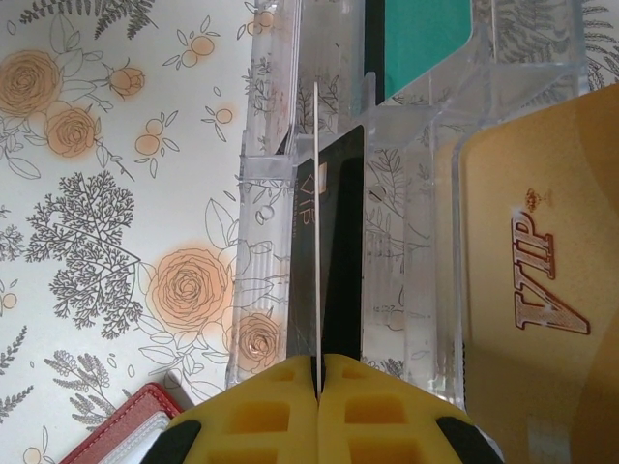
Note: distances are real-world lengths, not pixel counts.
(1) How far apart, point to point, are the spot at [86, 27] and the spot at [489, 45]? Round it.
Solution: approx. 22 cm
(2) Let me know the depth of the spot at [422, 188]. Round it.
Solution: approx. 18 cm
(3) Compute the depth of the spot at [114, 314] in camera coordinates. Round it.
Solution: approx. 18 cm
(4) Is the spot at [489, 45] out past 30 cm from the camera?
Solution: nope
